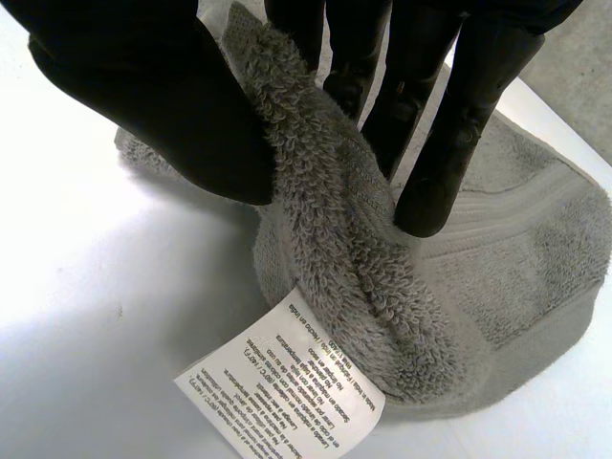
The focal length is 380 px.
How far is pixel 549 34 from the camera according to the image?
0.554 m

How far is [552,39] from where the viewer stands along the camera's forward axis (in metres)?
0.552

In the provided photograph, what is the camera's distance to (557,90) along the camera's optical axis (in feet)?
1.828

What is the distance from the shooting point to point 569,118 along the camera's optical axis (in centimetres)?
55.2

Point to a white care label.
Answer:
[288, 392]

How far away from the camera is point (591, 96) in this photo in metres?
0.529

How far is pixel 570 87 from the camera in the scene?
545 millimetres

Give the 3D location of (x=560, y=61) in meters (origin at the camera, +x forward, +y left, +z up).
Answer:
(0.548, -0.380, 0.242)

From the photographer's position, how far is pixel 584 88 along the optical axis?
20.98 inches

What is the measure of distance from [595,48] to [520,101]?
11.6 cm

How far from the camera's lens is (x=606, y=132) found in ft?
1.713

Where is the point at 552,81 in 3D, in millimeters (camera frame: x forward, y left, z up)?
(561, -375, 218)
